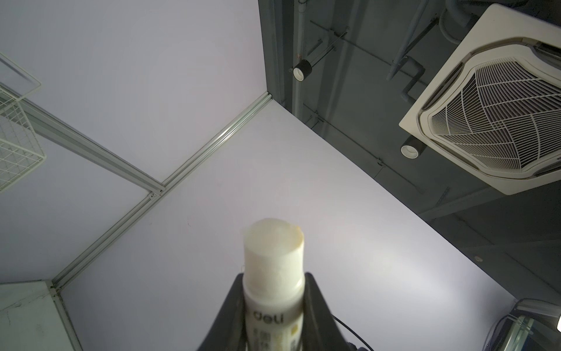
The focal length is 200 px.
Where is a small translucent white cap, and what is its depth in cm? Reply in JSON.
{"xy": [266, 283], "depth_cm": 6.9}
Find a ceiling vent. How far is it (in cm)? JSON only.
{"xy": [486, 112], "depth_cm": 129.5}
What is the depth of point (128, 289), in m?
0.624
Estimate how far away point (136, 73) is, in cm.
44.4
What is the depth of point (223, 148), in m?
0.789
